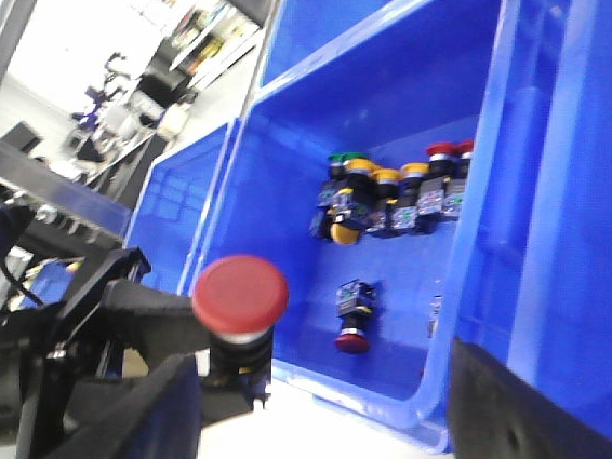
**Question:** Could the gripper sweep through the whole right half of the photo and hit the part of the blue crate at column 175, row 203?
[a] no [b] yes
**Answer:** a

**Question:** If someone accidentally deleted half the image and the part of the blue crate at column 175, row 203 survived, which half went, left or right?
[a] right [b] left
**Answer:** a

